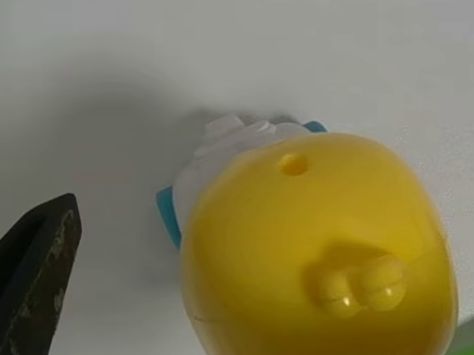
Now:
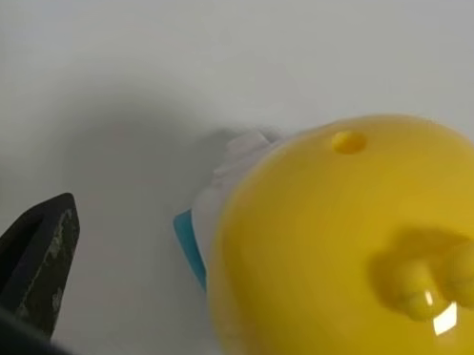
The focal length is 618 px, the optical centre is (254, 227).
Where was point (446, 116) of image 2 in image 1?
[412, 100]
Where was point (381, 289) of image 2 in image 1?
[311, 293]
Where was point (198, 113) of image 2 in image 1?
[181, 93]
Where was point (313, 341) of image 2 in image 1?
[259, 329]
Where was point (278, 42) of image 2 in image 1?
[257, 26]
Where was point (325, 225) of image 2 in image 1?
[271, 238]
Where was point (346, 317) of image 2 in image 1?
[285, 312]
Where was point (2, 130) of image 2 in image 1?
out of view
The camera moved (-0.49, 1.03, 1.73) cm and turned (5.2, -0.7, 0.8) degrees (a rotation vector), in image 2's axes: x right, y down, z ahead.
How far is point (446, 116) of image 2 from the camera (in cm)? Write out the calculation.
Match in image 1: (412, 100)
Lens distortion: small
With the camera's turn undone = (412, 100) rotated by (-5.2, 0.7, -0.8) degrees = (416, 155)
Shift in y = 155 - 116 = 39 px
Pixels from centre = 155 - 227 = -72 px
Depth = (focal length * move down - pixels from centre * move ahead) / shift = (618 * 1.03 - (-72) * 1.73) / 39 = (636.54 - (-124.56)) / 39 = 761.1 / 39 = 19.5 cm
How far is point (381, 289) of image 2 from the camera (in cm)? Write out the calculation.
Match in image 1: (311, 293)
Lens distortion: small
With the camera's turn undone = (311, 293) rotated by (-5.2, 0.7, -0.8) degrees = (321, 350)
Shift in y = 350 - 289 = 61 px
Pixels from centre = 350 - 227 = 123 px
Depth = (focal length * move down - pixels from centre * move ahead) / shift = (618 * 1.03 - 123 * 1.73) / 61 = (636.54 - 212.79) / 61 = 423.75 / 61 = 6.9 cm
